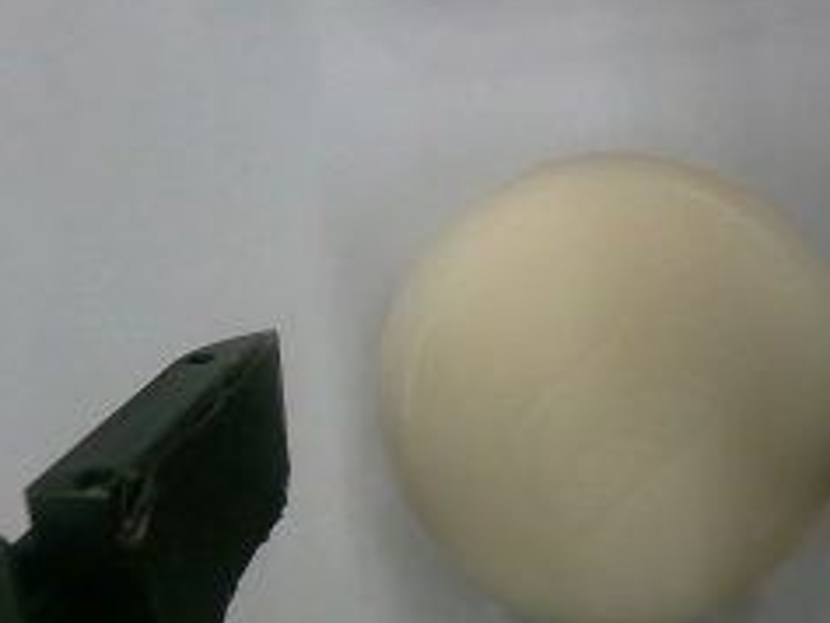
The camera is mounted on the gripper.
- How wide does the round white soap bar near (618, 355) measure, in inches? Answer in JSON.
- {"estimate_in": 2.4}
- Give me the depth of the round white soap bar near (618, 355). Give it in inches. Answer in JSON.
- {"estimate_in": 3.7}
